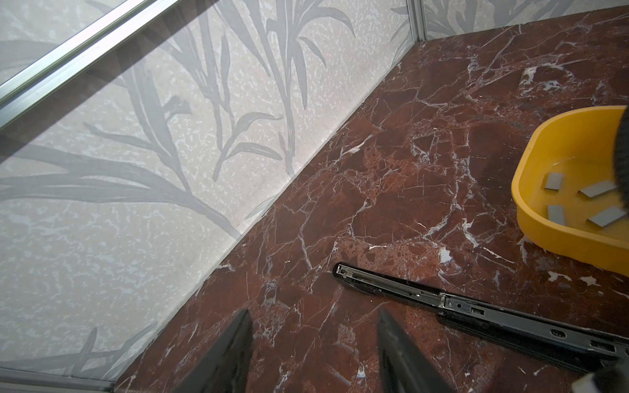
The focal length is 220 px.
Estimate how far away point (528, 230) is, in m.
0.23
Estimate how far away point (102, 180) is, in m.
0.38
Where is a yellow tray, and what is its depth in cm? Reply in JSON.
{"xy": [544, 234], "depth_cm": 21.8}
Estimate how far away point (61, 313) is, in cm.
39.2
